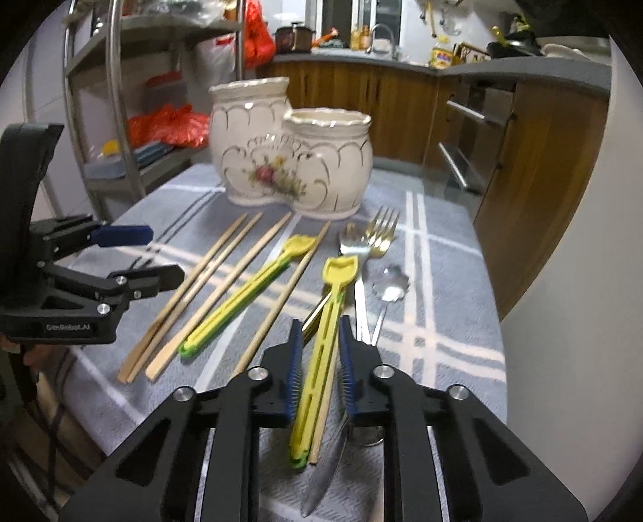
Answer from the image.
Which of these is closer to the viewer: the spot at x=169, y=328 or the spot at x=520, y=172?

The spot at x=169, y=328.

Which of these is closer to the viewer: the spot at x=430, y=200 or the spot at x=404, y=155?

The spot at x=430, y=200.

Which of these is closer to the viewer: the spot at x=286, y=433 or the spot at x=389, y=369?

The spot at x=389, y=369.

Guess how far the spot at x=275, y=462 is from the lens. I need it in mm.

94 millimeters.

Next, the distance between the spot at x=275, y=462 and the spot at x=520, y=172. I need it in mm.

579 millimeters.

